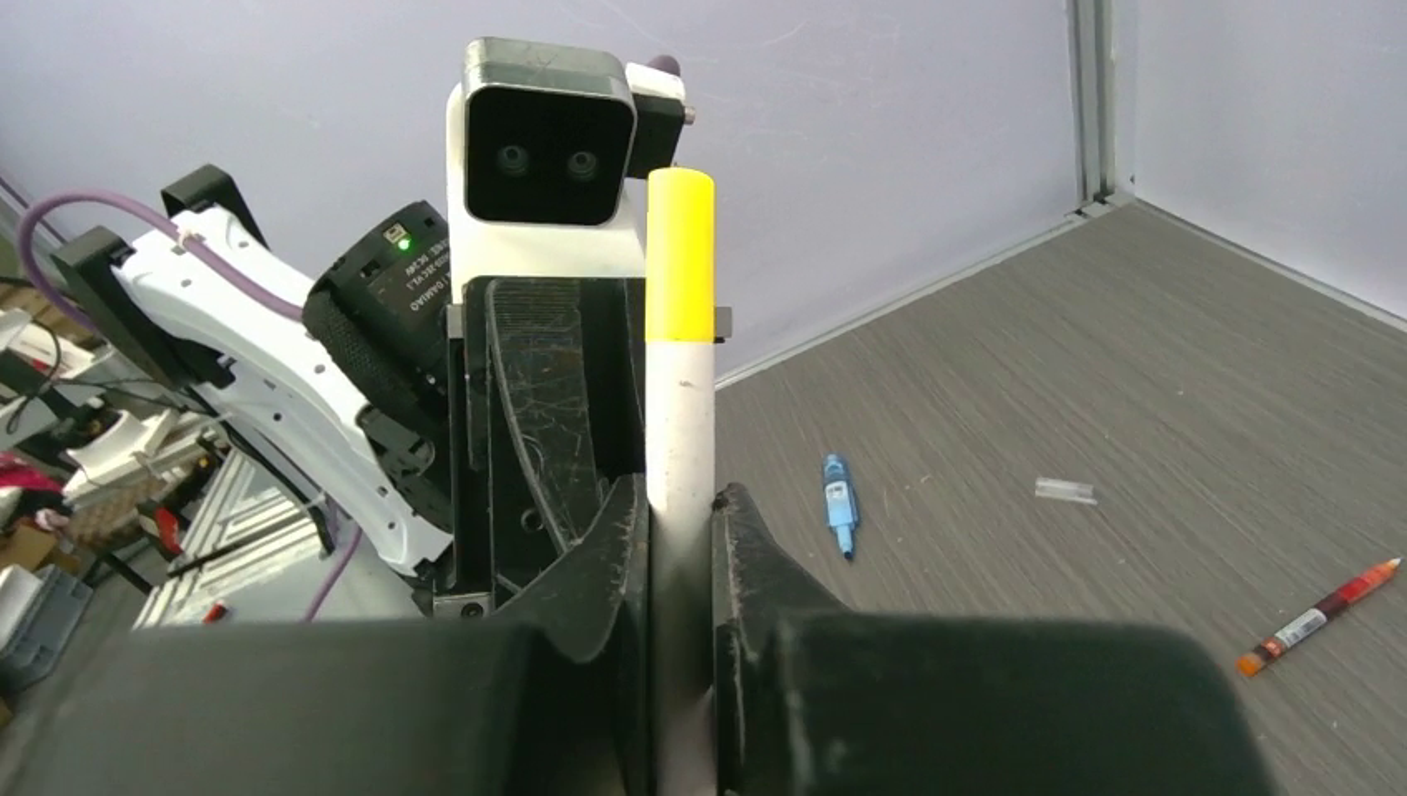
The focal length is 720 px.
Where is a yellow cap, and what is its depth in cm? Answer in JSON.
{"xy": [681, 232], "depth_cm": 12.4}
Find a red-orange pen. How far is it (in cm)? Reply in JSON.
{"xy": [1323, 619], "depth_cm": 42.0}
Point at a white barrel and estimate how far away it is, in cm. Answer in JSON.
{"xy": [681, 423], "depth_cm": 12.4}
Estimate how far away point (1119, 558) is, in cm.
49.9
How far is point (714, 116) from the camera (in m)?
0.733
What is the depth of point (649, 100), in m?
0.185
